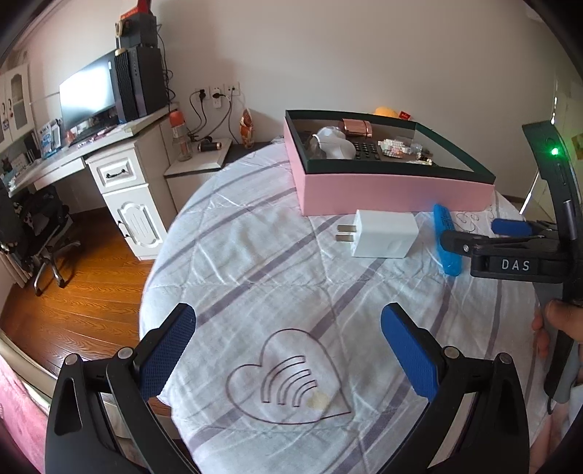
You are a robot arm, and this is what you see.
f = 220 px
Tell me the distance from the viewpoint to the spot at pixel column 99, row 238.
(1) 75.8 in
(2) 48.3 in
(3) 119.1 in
2
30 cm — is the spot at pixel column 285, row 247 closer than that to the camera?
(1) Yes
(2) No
1
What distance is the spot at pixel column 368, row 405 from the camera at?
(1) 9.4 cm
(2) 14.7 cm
1
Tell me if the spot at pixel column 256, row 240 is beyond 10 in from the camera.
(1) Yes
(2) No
2
